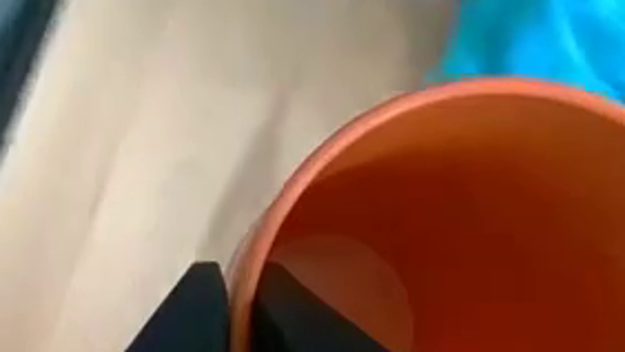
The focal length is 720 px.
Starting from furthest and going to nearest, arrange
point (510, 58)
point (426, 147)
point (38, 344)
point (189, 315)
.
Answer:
point (510, 58), point (38, 344), point (426, 147), point (189, 315)

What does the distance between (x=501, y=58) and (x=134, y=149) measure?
0.181 meters

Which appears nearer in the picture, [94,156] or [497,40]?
[94,156]

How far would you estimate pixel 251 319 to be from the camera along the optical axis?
0.293ft

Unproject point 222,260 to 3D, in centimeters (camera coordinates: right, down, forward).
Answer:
(-4.2, 3.9, 33.6)

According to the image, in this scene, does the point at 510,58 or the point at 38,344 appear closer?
the point at 38,344

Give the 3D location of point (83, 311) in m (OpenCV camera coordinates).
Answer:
(-0.104, 0.062, 0.316)

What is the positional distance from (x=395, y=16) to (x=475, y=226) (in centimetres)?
26.3

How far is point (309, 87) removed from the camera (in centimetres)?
37.0

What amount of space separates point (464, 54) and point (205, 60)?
0.127 metres

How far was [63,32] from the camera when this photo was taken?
351 millimetres

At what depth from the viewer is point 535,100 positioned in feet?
0.374

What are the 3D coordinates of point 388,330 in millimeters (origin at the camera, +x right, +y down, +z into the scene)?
(15, 33, 158)

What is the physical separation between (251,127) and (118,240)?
0.086 metres

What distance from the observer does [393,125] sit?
0.367 feet

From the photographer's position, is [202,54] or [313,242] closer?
[313,242]

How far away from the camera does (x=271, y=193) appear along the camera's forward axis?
35.0 centimetres

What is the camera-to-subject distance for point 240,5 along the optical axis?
375 mm

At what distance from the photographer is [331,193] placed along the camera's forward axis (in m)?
0.135

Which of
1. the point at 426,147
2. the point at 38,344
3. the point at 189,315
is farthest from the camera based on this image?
the point at 38,344

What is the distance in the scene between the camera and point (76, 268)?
0.320 metres

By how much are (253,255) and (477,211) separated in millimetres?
59

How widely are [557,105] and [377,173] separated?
3.3cm
